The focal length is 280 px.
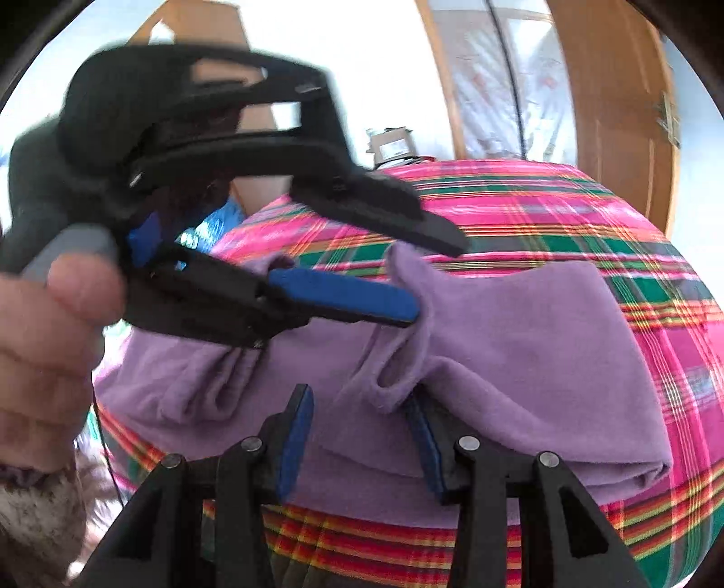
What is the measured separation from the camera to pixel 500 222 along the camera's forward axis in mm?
268

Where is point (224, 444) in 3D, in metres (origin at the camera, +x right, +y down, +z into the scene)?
(-0.077, 0.073, 0.134)

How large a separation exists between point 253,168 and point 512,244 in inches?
9.57

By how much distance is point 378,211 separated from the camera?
0.067 meters

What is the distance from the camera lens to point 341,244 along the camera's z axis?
1.031ft

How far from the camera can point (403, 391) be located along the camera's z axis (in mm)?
105

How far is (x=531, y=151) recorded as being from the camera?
1.254 m

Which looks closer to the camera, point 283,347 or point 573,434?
point 573,434

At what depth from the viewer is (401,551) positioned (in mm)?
82

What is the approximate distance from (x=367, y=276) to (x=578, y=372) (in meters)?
0.188

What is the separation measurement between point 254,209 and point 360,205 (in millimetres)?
1370

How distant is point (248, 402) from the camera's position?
15.2 centimetres

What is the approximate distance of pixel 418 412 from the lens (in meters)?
0.093

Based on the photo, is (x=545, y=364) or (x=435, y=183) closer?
(x=545, y=364)

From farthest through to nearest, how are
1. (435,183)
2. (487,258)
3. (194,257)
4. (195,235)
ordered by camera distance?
(195,235)
(435,183)
(487,258)
(194,257)

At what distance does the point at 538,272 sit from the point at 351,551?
6.74 inches

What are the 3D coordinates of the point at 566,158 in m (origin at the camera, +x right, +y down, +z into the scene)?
(1.326, -1.015, 1.179)

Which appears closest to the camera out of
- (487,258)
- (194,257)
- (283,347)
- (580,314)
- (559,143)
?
(194,257)

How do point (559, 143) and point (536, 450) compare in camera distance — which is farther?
point (559, 143)

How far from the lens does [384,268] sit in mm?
250

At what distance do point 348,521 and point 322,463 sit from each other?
3.1 cm

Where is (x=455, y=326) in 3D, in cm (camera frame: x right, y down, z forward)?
(4.8, 0.4, 13.3)

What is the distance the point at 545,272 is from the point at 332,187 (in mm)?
135
